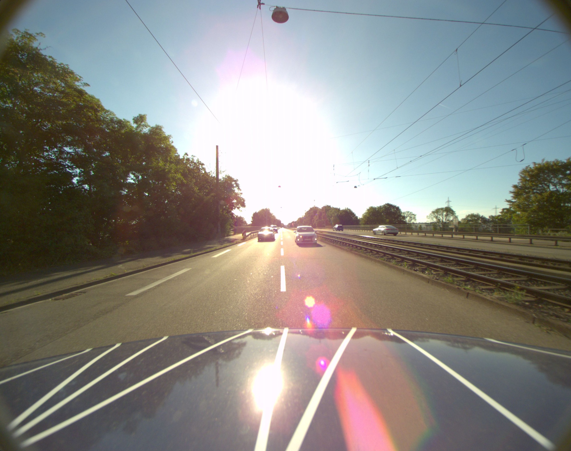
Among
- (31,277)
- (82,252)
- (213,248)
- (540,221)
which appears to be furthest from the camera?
(540,221)

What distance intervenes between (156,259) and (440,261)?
1280 cm

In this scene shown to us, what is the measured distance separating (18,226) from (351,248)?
14.8m

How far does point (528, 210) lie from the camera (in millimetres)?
20019

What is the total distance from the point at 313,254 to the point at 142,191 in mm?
14093

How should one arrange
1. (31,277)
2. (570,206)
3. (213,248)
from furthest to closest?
(570,206), (213,248), (31,277)

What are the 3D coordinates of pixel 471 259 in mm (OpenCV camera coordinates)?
(7443, 1283, 8074)

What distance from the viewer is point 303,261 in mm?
9157

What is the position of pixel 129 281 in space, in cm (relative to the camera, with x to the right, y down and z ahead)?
(-512, 177, 654)

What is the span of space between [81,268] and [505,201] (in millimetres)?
36003

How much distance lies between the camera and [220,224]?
26.7 metres

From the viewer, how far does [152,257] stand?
10.9 meters

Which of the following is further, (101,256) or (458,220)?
(458,220)

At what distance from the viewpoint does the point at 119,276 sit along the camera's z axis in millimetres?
6898

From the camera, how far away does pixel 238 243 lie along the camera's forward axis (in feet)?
60.9

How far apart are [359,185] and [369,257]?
31.1 m

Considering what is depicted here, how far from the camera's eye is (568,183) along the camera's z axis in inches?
757

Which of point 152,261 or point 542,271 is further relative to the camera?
point 152,261

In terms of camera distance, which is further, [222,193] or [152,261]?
[222,193]

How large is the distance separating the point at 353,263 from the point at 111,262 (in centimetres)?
1109

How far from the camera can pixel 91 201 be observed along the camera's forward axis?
1110cm

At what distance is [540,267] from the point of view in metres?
6.98

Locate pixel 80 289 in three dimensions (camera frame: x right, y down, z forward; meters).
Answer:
(-5.73, 1.70, 5.56)
